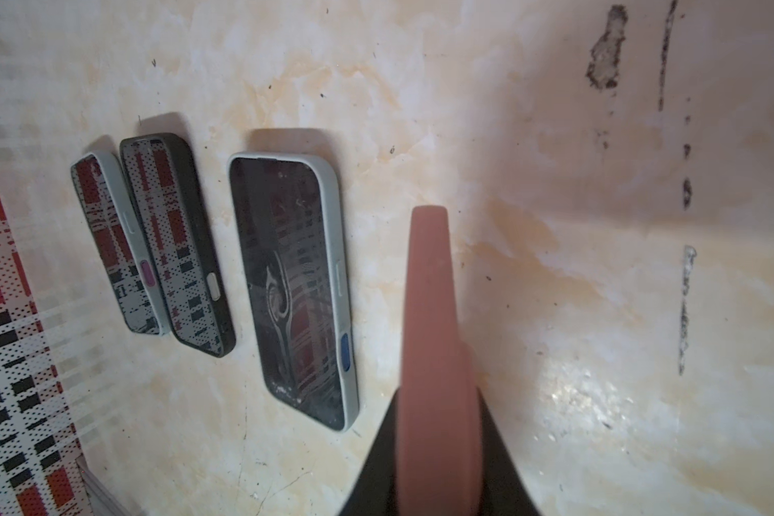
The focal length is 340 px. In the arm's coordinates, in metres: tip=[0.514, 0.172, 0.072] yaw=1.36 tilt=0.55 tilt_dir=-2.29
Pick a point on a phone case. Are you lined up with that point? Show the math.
Phone case: at (156, 158)
Where the gripper would land: (491, 316)
Gap right in the image ≈ -0.224 m
Gap up in the image ≈ 0.055 m
Image right, in the arm's axes = (cos(yaw), sin(yaw)) = (cos(1.36), sin(1.36)) = (0.209, 0.978)
Image up, in the arm's axes = (-sin(yaw), cos(yaw)) = (-0.978, 0.209)
Move = gap right × image right + gap up × image up = -0.224 × (0.209, 0.978) + 0.055 × (-0.978, 0.209) = (-0.101, -0.208) m
New position = tip + move = (0.514, 0.172) + (-0.101, -0.208) = (0.413, -0.036) m
Length of the move = √((-0.101)² + (-0.208)²) = 0.231 m
Lined up (within 0.02 m)? 0.231 ≥ 0.02, so no
